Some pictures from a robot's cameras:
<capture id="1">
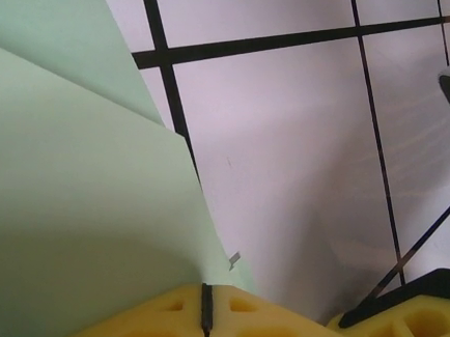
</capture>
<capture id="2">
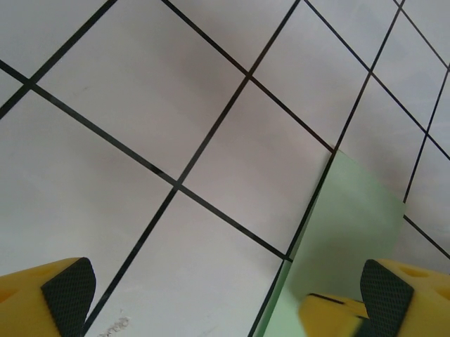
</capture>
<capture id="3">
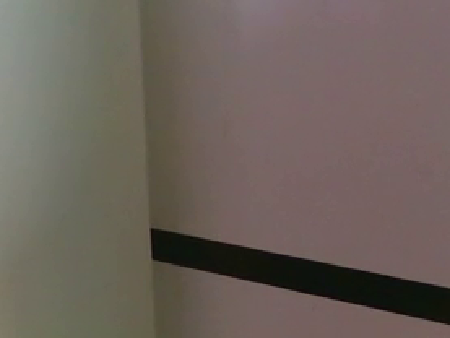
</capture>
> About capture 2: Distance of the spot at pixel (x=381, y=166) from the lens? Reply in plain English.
About 26.4 cm from the camera.
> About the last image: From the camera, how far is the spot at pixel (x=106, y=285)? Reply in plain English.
6.5 cm, roughly.
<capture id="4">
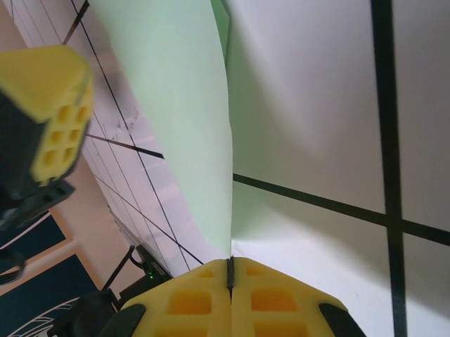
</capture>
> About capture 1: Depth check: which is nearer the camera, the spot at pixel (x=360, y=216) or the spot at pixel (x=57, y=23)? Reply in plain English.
The spot at pixel (x=57, y=23) is closer.
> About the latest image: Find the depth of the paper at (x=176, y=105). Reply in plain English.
It's roughly 13.2 cm from the lens.
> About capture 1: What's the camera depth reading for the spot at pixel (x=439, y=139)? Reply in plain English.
It's roughly 22.2 cm from the lens.
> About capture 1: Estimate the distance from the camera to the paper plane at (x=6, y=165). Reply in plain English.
It's 7.0 cm away.
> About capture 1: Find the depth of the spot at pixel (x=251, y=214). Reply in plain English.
The camera is 11.6 cm from the spot at pixel (x=251, y=214).
